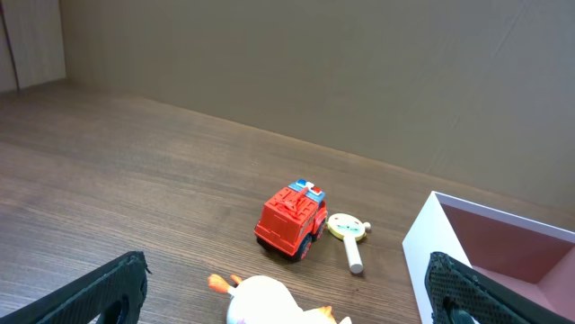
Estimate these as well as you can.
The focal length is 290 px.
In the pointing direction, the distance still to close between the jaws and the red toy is 0.168 m.
